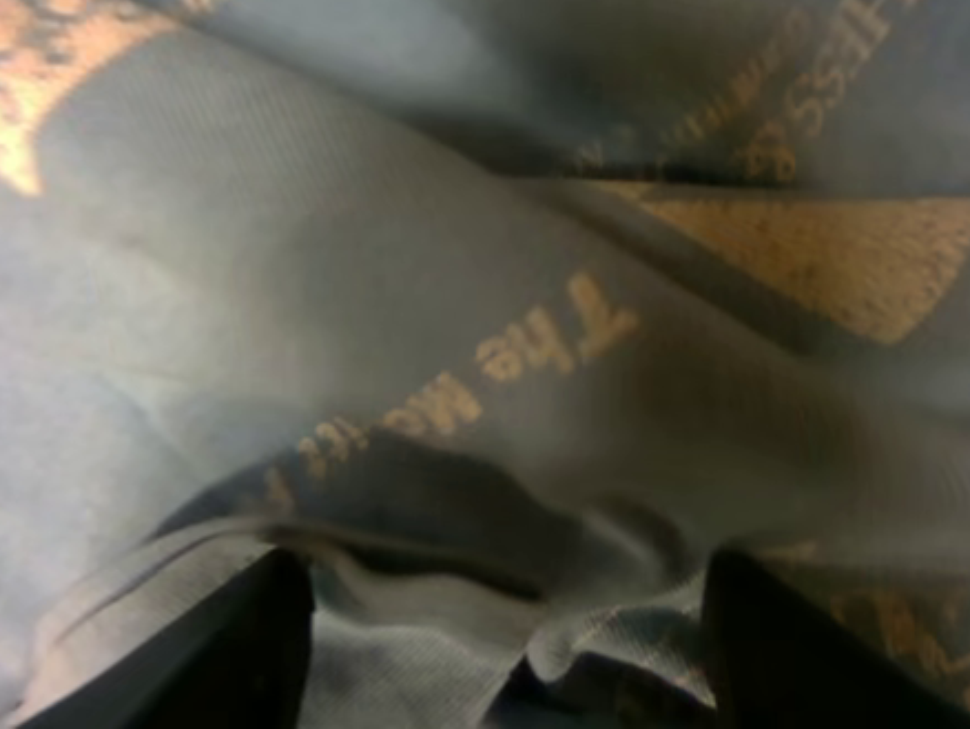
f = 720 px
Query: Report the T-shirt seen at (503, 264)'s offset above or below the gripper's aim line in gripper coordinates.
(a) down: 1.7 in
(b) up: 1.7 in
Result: (b) up: 1.7 in
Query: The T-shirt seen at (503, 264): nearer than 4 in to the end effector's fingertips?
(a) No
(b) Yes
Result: (b) Yes
